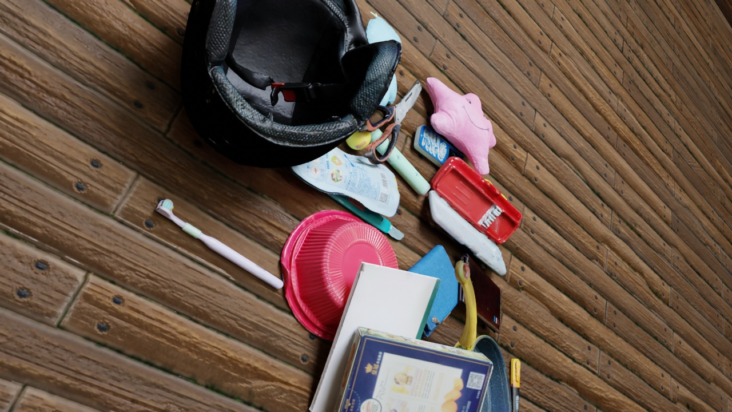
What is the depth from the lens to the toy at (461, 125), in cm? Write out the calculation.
Edges: (426, 79), (494, 145)
Actual size across the line of sight ≈ 17.7 cm
Apparent size = √((494 - 426)² + (145 - 79)²) = 95 px
Focal length ≈ 520 px
Distance from the camera = focal length × actual size / apparent size = 520 × 17.7 / 95 = 96.9 cm
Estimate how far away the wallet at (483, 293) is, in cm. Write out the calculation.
Edges: (464, 254), (499, 332)
Actual size across the line of sight ≈ 15.0 cm
Apparent size = √((499 - 464)² + (332 - 254)²) = 85 px
Distance from the camera = focal length × actual size / apparent size = 520 × 15.0 / 85 = 91.8 cm
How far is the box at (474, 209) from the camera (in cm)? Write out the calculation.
Edges: (450, 157), (503, 275)
Actual size across the line of sight ≈ 23.3 cm
Apparent size = √((503 - 450)² + (275 - 157)²) = 129 px
Distance from the camera = focal length × actual size / apparent size = 520 × 23.3 / 129 = 93.9 cm
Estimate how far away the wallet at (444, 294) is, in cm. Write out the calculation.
Edges: (439, 245), (423, 337)
Actual size across the line of sight ≈ 15.2 cm
Apparent size = √((439 - 423)² + (337 - 245)²) = 93 px
Distance from the camera = focal length × actual size / apparent size = 520 × 15.2 / 93 = 85.0 cm
